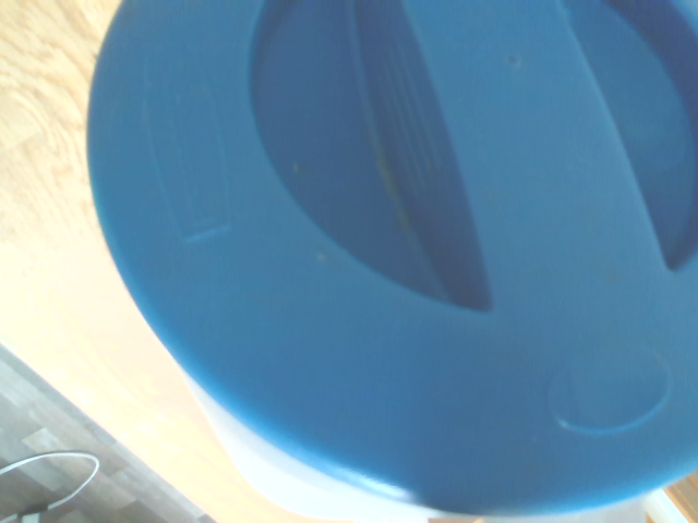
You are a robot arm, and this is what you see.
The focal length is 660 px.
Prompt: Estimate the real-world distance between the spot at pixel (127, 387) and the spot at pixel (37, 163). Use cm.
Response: 15.4cm

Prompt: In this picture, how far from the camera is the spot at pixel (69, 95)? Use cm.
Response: 29.2cm

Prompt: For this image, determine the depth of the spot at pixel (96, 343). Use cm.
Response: 37.4cm

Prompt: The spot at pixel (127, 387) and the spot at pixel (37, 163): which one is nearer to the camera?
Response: the spot at pixel (37, 163)

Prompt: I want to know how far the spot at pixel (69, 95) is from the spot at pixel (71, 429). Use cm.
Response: 126.8cm

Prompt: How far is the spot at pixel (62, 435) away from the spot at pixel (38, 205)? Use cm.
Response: 123.5cm

